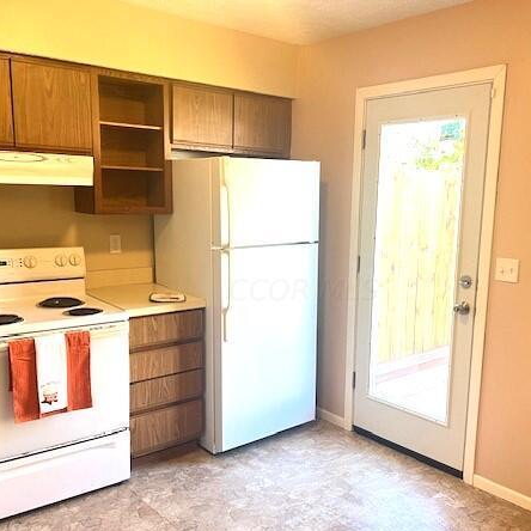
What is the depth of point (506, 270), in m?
2.59
